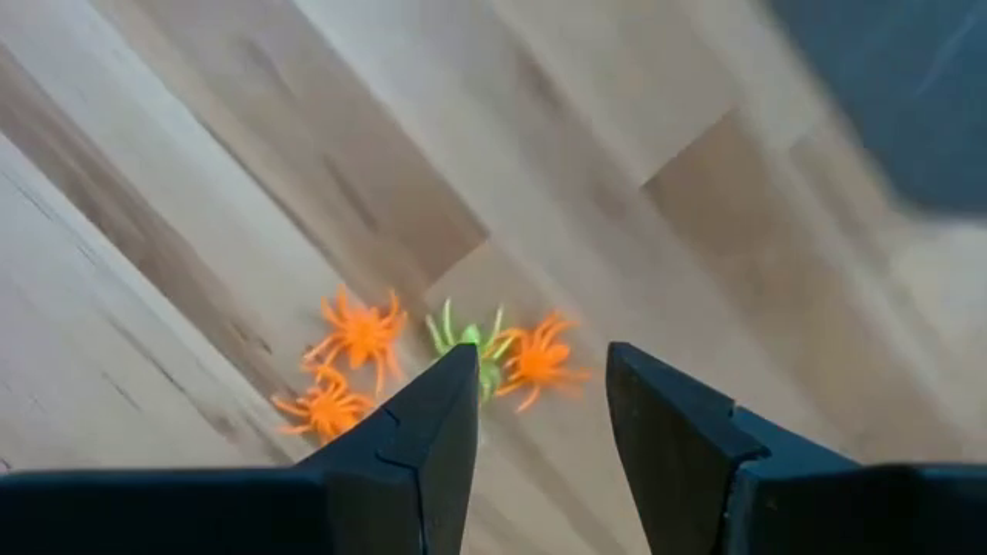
Operator: How far in front of the end effector tip, along its axis, is the orange spider at x=532, y=367?
(a) 0.04 metres
(b) 0.07 metres
Robot: (a) 0.04 metres
Operator: How far must you still advance to be level with the green spider at x=491, y=352?
(a) 0.05 metres
(b) 0.09 metres
(c) 0.02 metres
(d) 0.18 metres
Robot: (a) 0.05 metres
Operator: Do we move right or left to line up with the green spider at x=491, y=352?
(a) right
(b) left
Robot: (b) left
Operator: Report the horizontal and vertical correction that brings the gripper in line with the orange spider at x=532, y=367.
(a) 0.00 metres left, then 0.03 metres up
(b) 0.00 metres left, then 0.03 metres down
Robot: (b) 0.00 metres left, then 0.03 metres down
